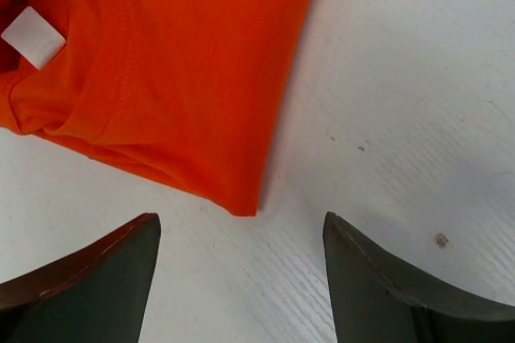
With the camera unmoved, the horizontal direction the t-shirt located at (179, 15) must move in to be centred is right.
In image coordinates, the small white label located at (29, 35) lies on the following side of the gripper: left.
